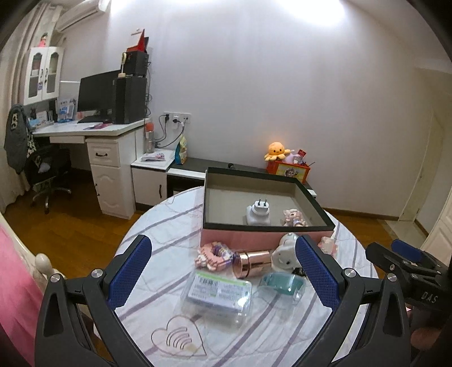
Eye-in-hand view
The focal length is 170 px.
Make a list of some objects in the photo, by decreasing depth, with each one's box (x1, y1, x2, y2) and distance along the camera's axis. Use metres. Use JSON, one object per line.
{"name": "orange octopus plush", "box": [264, 142, 291, 161], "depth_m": 1.315}
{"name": "black computer monitor", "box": [77, 70, 120, 122], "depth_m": 1.102}
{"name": "black speaker", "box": [112, 76, 147, 124], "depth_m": 1.069}
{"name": "black speaker", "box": [123, 51, 149, 77], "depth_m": 0.933}
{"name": "pink open box", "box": [201, 167, 334, 251], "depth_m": 0.478}
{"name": "pink figurine", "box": [283, 209, 307, 227], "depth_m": 0.356}
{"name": "pink figurine", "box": [195, 241, 234, 271], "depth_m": 0.264}
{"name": "white plush toy", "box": [271, 233, 302, 273], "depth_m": 0.250}
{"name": "rose gold cylinder", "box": [233, 251, 271, 279], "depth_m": 0.241}
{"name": "clear plastic box", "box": [255, 272, 306, 310], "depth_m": 0.199}
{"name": "clear plastic box", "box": [181, 270, 252, 326], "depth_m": 0.186}

